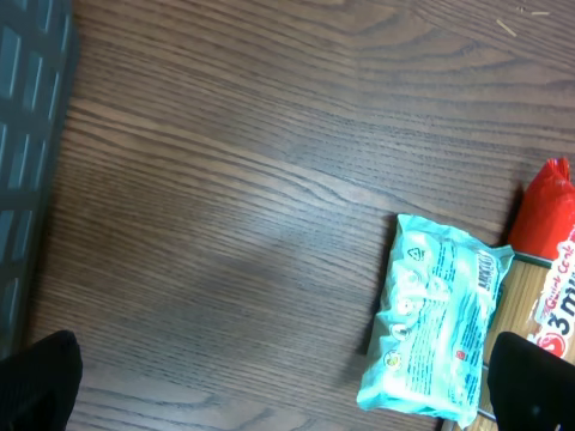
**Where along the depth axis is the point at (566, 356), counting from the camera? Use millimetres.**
253mm or so.

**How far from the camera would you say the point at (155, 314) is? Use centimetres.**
About 25.6cm.

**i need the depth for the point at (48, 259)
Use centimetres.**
Depth: 24.8cm.

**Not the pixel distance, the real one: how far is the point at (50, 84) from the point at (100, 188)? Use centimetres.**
Straight line: 6.8cm.

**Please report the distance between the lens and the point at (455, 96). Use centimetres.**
About 27.9cm.

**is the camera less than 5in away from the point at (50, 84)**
No.

